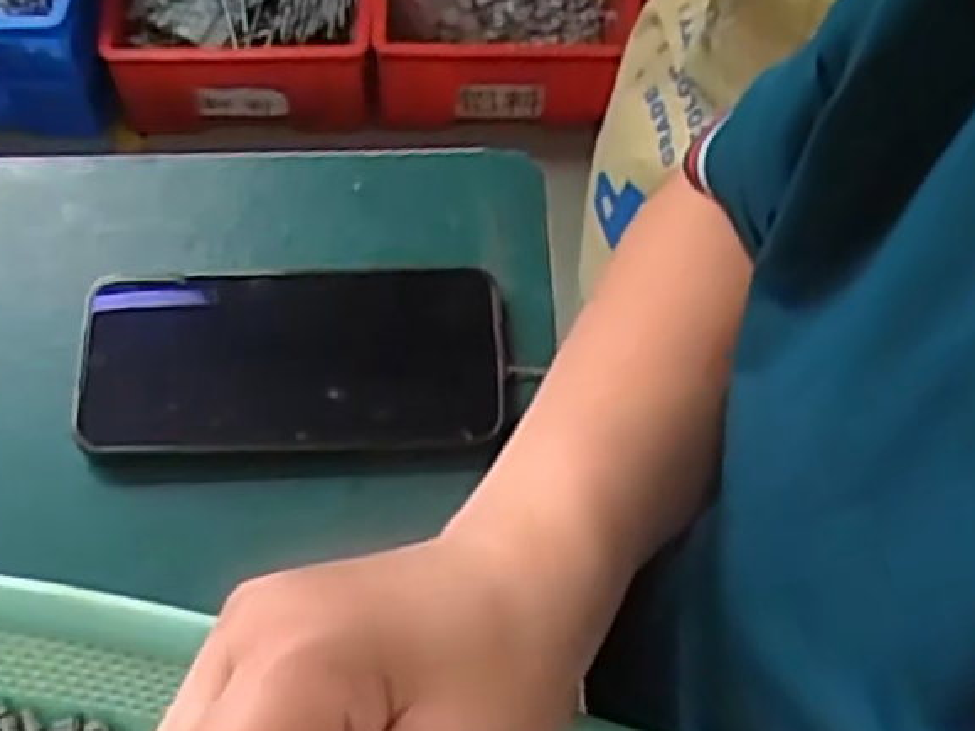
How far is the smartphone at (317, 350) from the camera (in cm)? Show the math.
Edges: (79, 361), (509, 361)
True size across the view ≈ 16.5 cm
Apparent size = 509 − 79 = 430 px
Focal length ≈ 1190 px
Distance from the camera = focal length × true size / apparent size = 1190 × 16.5 / 430 = 45.7 cm
